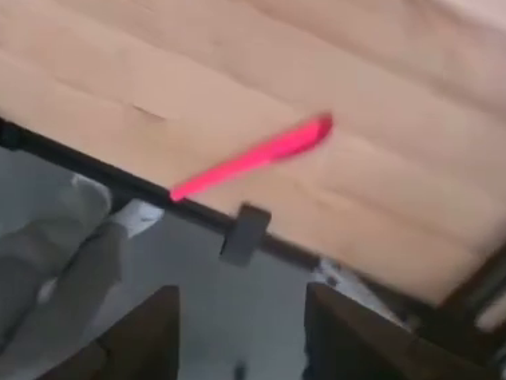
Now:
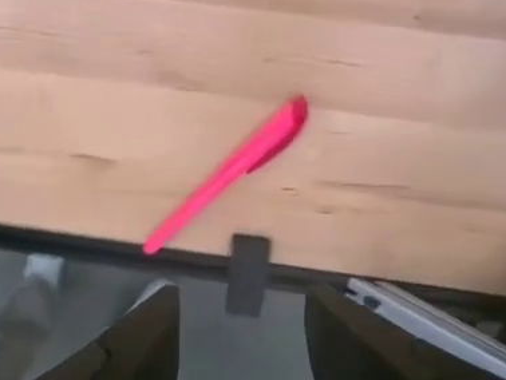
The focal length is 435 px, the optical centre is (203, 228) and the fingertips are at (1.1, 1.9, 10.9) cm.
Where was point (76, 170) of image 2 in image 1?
[131, 118]
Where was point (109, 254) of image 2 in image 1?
[141, 191]
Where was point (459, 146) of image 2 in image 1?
[435, 188]
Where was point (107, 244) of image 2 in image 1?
[142, 182]
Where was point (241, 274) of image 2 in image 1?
[240, 235]
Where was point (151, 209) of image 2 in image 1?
[184, 165]
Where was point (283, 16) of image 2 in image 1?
[336, 50]
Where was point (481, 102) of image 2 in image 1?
[462, 161]
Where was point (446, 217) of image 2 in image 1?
[408, 235]
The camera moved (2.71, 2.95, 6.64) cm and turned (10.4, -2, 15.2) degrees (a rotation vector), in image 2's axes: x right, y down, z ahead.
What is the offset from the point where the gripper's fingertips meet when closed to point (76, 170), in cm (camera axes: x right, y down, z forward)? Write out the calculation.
Same point in image 1: (131, 118)
Lens distortion: small
With the camera's turn undone = (131, 118) rotated by (-10.4, 2, -15.2) degrees = (133, 219)
Parallax in x = 133 − 76 = 57 px
Pixels from centre = 133 − 203 = -70 px
Depth = (focal length × move right − pixels from centre × move ahead) ÷ parallax = (435 × 2.71 − (-70) × 6.64) ÷ 57 = (1178.85 − (-464.8)) ÷ 57 = 1643.65 ÷ 57 = 28.8 cm
Right of the camera = (x − centre x) × depth ÷ focal length = (76 − 203) × 28.8 ÷ 435 = -8.4 cm
Down from the camera = (y − centre y) × depth ÷ focal length = (170 − 228) × 28.8 ÷ 435 = -3.8 cm
Offset = (right, down, depth) − fingertips = (-8.4, -3.8, 28.8) − (1.1, 1.9, 10.9) = (-9.5, -5.7, 17.9) cm
Between the fingers? no
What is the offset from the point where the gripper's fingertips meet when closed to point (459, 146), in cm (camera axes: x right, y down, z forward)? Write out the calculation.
Same point in image 1: (435, 188)
Lens distortion: small
With the camera's turn undone = (435, 188) rotated by (-10.4, 2, -15.2) degrees = (443, 204)
Parallax in y = 204 − 146 = 58 px
Pixels from centre = 204 − 228 = -24 px
Depth = (focal length × move down − pixels from centre × move ahead) ÷ parallax = (435 × 2.95 − (-24) × 6.64) ÷ 58 = (1283.25 − (-159.36)) ÷ 58 = 1442.61 ÷ 58 = 24.9 cm
Right of the camera ≈ 14.9 cm
Down from the camera ≈ -4.7 cm
Offset = (right, down, depth) − fingertips = (14.9, -4.7, 24.9) − (1.1, 1.9, 10.9) = (13.8, -6.6, 14.0) cm
Between the fingers? no
